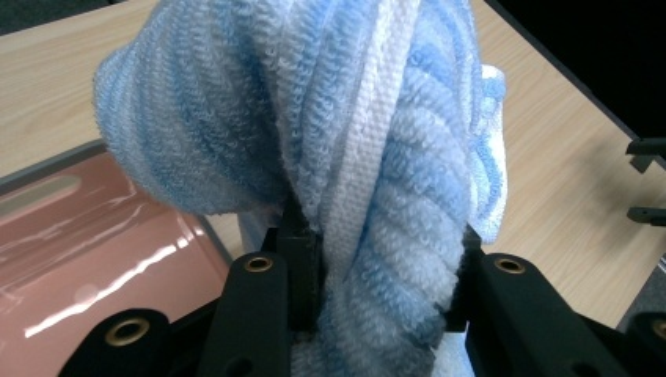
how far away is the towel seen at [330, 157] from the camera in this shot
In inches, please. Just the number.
2.8
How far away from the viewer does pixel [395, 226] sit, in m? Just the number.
0.068
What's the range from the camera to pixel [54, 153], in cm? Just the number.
30.1
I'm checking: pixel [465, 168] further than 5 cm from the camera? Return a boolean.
true
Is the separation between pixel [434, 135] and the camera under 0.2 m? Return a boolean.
true
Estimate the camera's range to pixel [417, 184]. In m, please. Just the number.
0.067
